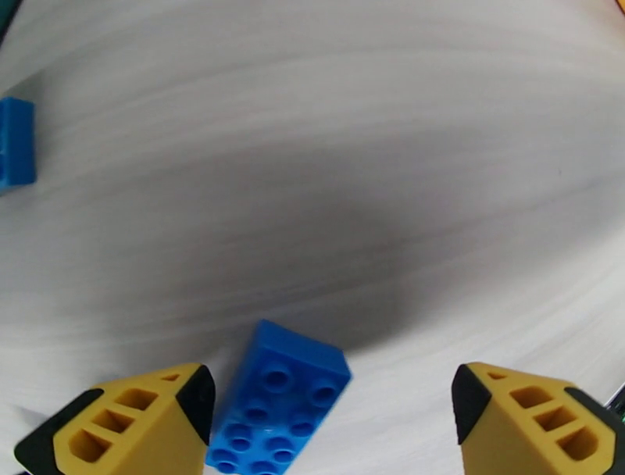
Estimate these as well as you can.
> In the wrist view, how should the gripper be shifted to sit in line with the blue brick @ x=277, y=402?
Left: 0.016 meters, then down: 0.002 meters.
